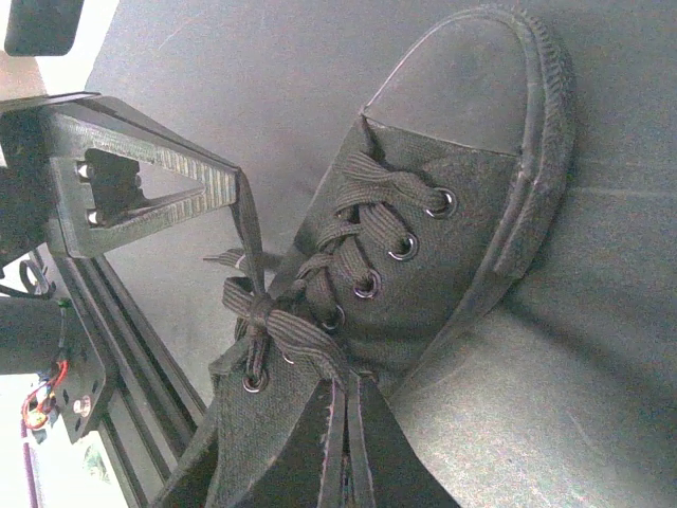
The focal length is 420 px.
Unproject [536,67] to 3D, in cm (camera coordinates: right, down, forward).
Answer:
(6.0, -5.5, 12.1)

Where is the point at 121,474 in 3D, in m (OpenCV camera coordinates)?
(-0.145, 0.149, 0.278)

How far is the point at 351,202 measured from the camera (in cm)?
14.1

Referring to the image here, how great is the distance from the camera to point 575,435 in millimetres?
130

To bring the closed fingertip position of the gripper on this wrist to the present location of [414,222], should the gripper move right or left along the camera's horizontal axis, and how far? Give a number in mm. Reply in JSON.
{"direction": "right", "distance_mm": 21}

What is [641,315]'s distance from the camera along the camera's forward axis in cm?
12.5

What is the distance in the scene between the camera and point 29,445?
0.377 meters

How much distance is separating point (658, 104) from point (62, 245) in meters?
0.236

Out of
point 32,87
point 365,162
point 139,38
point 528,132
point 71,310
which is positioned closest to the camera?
point 528,132

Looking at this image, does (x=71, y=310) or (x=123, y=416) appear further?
(x=71, y=310)

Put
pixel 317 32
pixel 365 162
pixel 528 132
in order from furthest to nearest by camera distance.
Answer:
pixel 317 32, pixel 365 162, pixel 528 132

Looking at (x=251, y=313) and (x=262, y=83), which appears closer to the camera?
(x=251, y=313)

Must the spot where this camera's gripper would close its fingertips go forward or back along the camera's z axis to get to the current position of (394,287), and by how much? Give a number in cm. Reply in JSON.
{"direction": "forward", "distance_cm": 3.0}

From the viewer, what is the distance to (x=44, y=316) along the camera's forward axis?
0.336 meters

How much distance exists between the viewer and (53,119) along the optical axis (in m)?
0.161

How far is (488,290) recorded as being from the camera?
13.5cm

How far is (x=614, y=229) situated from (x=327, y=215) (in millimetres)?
99

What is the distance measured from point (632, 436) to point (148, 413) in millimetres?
264

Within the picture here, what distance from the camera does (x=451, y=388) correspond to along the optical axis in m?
0.156

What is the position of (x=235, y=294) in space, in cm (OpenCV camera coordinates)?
(-3.6, 1.4, 15.2)

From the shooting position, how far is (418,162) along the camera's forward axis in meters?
0.133

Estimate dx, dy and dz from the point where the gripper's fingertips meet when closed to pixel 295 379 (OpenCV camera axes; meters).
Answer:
(-0.015, 0.005, 0.034)

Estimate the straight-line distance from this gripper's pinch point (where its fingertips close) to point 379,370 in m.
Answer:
0.037

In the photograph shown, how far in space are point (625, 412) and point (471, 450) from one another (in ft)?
0.168

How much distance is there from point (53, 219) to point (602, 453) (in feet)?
0.736

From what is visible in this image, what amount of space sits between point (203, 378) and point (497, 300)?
180 millimetres

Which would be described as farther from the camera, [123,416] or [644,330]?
[123,416]
